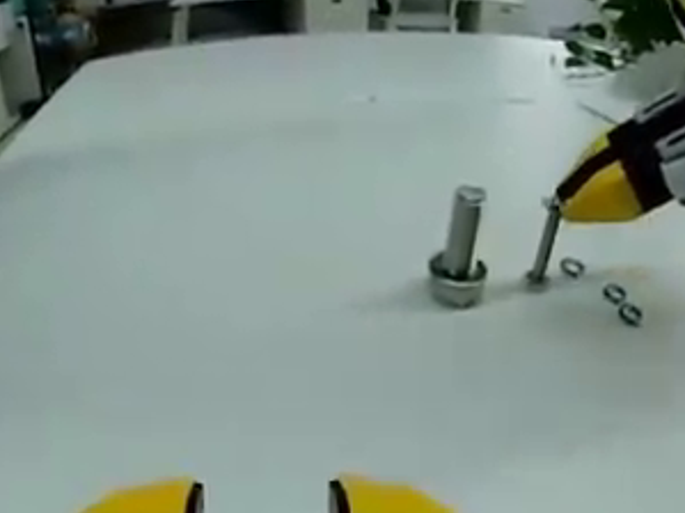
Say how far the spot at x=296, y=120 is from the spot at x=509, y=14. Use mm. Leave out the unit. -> 3089
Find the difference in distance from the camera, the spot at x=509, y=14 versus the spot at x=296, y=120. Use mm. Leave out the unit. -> 2390
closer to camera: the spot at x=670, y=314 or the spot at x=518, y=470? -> spot at x=518, y=470
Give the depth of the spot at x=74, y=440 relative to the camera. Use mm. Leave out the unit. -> 189
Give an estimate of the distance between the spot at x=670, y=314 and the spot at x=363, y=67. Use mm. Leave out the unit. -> 635
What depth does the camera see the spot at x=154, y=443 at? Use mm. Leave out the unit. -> 195
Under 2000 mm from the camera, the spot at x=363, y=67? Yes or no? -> Yes
